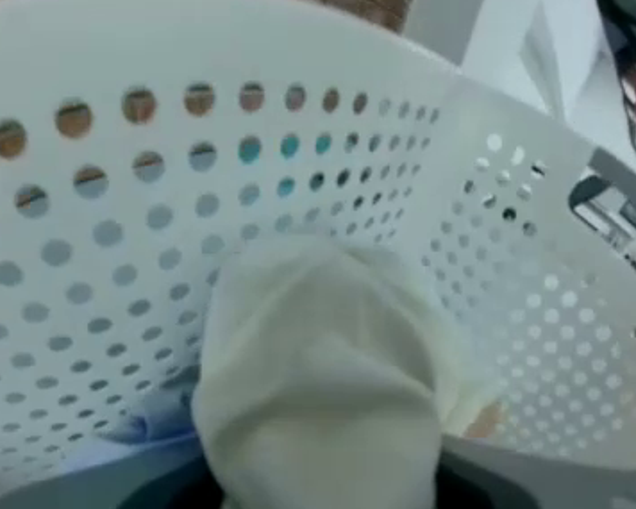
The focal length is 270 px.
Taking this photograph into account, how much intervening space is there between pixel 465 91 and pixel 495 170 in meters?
0.050

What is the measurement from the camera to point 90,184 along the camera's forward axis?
6.0 cm

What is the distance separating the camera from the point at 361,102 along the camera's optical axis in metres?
0.105

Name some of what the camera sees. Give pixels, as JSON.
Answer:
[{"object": "cream garment", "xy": [326, 425]}]

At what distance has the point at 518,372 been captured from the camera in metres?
0.148

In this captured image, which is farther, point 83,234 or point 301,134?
point 301,134

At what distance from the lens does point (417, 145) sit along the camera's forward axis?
149 mm

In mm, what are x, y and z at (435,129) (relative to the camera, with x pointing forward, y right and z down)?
(150, 68, -76)

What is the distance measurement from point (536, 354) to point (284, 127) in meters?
0.193

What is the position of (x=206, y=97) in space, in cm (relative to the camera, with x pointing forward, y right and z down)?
(6.9, -3.0, -4.5)

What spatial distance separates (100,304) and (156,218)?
1.38 inches

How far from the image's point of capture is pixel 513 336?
0.150 metres

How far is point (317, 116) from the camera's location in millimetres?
96

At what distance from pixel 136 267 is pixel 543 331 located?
0.702ft

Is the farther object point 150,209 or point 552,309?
point 552,309

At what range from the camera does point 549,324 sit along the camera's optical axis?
13.3 centimetres

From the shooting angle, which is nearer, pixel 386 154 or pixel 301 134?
pixel 301 134

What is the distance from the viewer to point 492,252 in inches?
6.12
